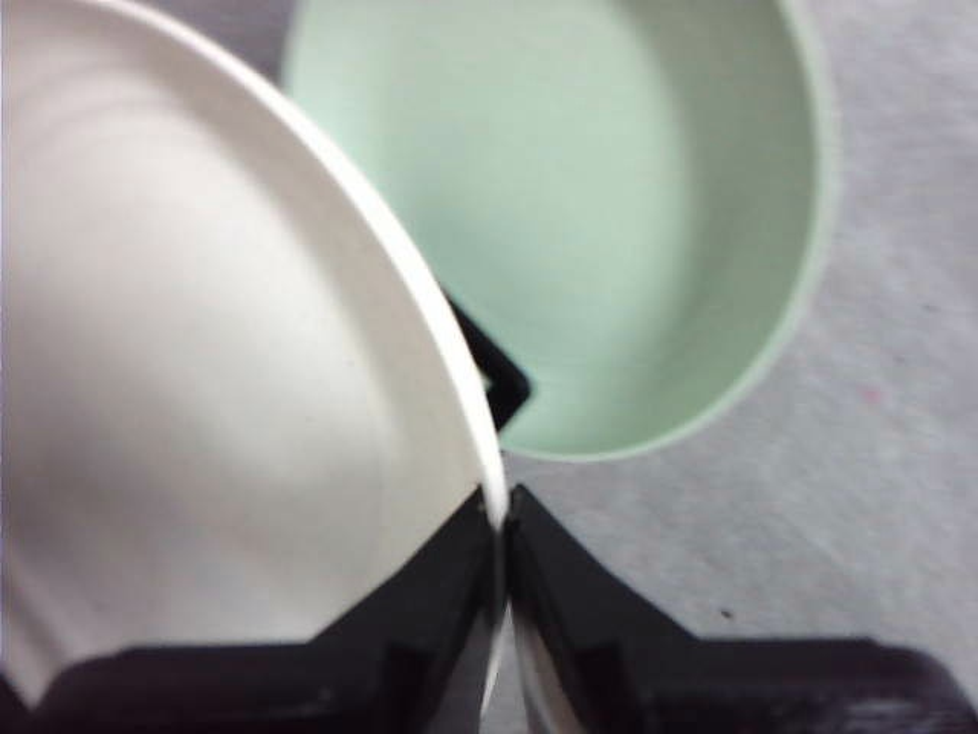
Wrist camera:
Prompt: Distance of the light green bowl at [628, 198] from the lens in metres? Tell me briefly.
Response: Close to 0.232 m.

